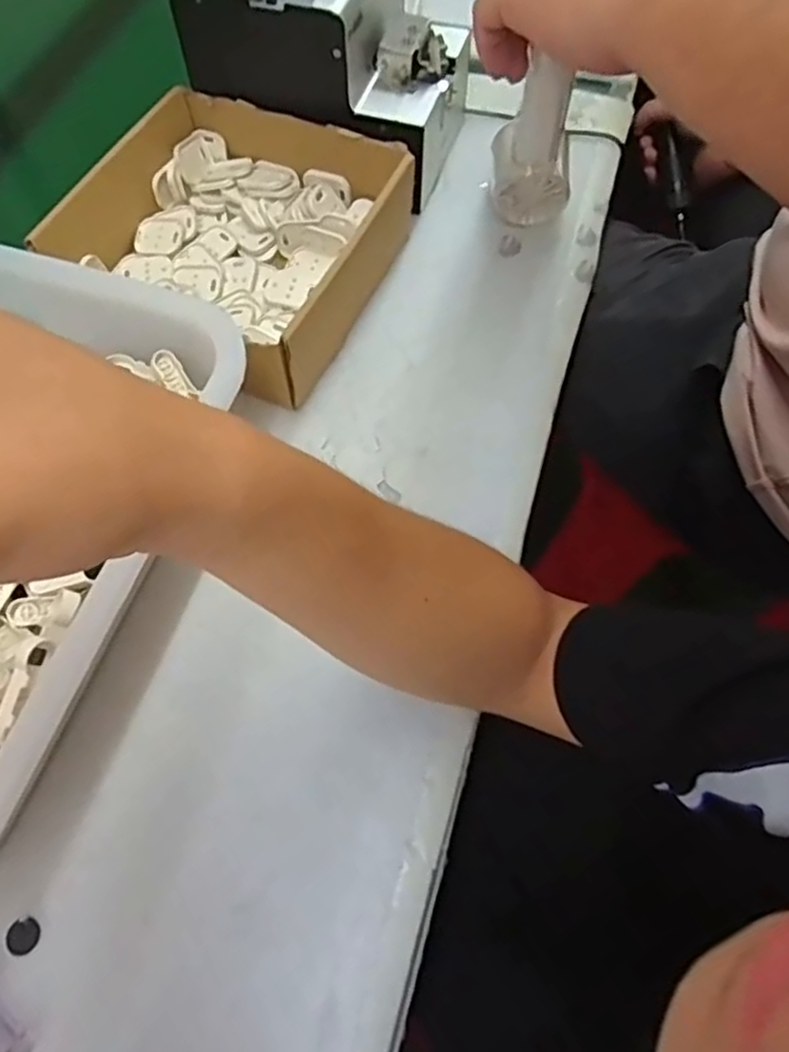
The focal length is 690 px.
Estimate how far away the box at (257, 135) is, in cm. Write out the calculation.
Edges: (119, 142), (367, 306)
True span ≈ 21.1 cm
Apparent span = √((367 - 119)² + (306 - 142)²) = 297 px
Depth = focal length × true span / apparent span = 690 × 21.1 / 297 = 49.0 cm
